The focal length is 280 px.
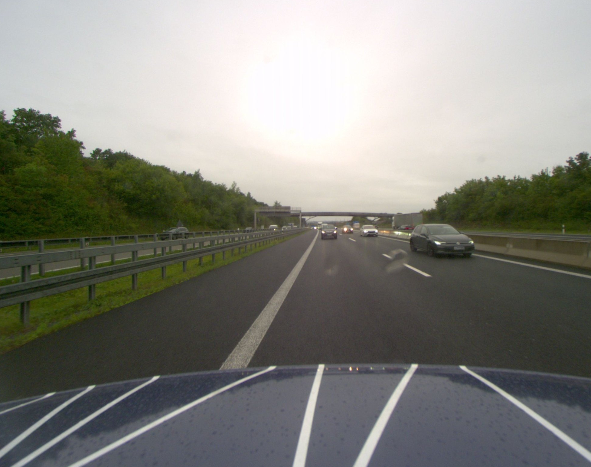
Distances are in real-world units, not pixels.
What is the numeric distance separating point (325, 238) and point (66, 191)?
28.7 metres

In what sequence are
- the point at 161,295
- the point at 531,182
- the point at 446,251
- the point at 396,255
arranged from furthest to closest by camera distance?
the point at 531,182 → the point at 396,255 → the point at 446,251 → the point at 161,295

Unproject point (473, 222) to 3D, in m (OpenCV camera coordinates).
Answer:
(37.69, -2.37, 54.26)

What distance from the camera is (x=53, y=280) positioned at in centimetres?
888

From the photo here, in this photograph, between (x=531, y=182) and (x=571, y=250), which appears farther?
(x=531, y=182)

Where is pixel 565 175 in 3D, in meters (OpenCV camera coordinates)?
(39.23, -8.36, 35.80)

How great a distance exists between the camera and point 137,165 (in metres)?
49.5

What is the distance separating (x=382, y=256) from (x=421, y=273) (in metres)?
4.65

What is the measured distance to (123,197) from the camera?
4691cm

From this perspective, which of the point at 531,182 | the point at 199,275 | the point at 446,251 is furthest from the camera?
the point at 531,182

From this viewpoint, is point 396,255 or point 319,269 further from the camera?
point 396,255

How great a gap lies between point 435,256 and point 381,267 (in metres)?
4.30

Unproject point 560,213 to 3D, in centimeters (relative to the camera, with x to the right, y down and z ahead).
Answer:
(3608, -262, 3371)

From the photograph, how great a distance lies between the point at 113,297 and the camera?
294 inches

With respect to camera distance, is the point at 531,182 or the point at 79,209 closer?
the point at 79,209

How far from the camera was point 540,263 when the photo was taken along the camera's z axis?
8.95 metres

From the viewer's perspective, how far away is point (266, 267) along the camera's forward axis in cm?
1147

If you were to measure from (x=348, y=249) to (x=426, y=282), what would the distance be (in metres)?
10.6

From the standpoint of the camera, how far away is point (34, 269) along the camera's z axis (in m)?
5.13

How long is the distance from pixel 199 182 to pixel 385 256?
217 ft

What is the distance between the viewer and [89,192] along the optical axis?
42.4 metres

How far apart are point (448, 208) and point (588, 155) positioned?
114 feet

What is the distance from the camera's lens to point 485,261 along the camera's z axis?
10.5 m
